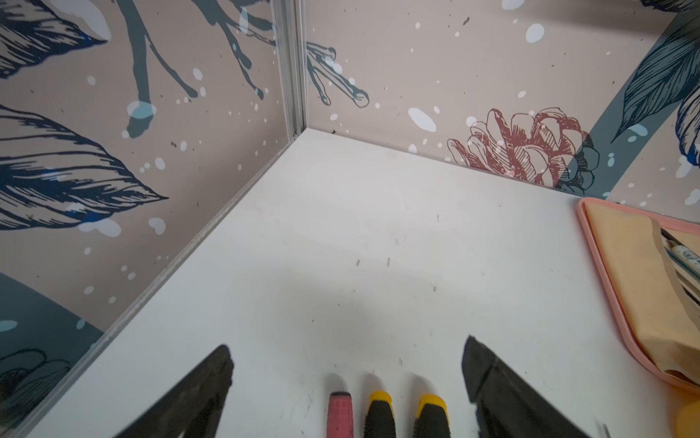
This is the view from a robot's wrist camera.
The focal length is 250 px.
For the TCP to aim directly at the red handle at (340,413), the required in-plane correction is 1 centimeter left and 13 centimeters down.
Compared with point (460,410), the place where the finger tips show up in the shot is higher.
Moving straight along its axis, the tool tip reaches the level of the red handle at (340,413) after 5 centimeters.
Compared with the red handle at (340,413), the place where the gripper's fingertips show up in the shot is higher.
